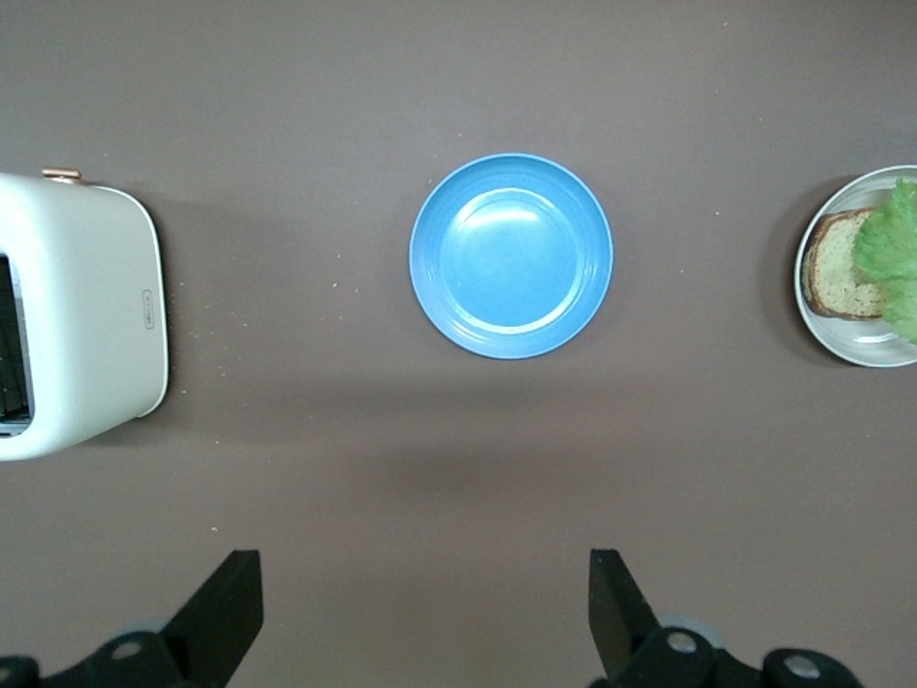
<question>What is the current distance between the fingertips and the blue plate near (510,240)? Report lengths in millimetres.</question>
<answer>434 millimetres</answer>
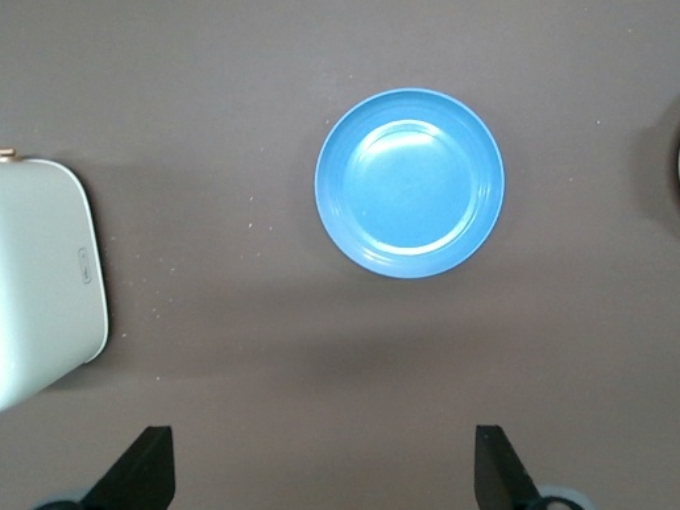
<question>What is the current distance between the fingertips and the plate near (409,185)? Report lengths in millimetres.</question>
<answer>416 millimetres</answer>
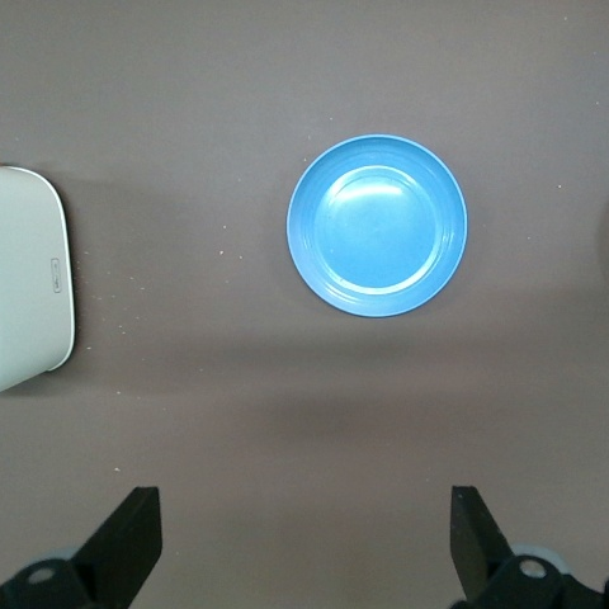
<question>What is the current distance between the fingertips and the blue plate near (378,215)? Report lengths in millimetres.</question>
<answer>433 millimetres</answer>
